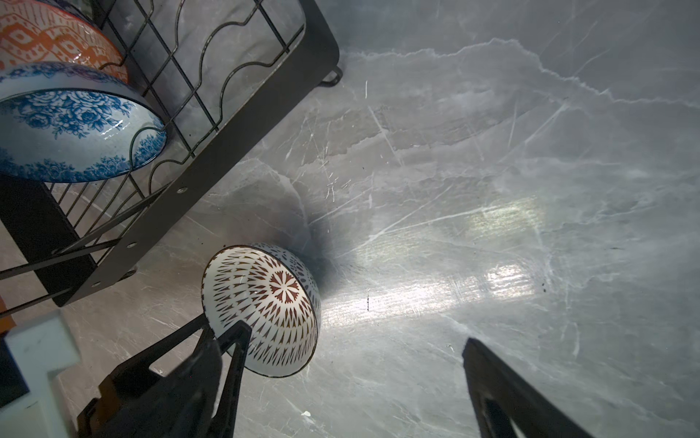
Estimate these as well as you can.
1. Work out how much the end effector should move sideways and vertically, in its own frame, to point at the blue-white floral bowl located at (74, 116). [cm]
In the end effector's frame, pointing the fingers straight at the blue-white floral bowl located at (74, 116) calls for a shift of 24.8 cm to the left and 6.0 cm up.
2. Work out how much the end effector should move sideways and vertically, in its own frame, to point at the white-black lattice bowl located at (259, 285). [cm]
It's 8.2 cm to the left and 8.8 cm down.
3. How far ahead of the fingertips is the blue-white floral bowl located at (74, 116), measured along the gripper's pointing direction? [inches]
Something like 7.2 in.
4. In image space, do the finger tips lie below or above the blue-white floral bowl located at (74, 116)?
In the image, the finger tips are below the blue-white floral bowl located at (74, 116).
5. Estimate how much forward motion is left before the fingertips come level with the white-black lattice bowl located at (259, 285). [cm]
About 13.3 cm along the axis.
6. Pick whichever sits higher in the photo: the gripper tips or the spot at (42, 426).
In the photo, the gripper tips appear higher than the spot at (42, 426).
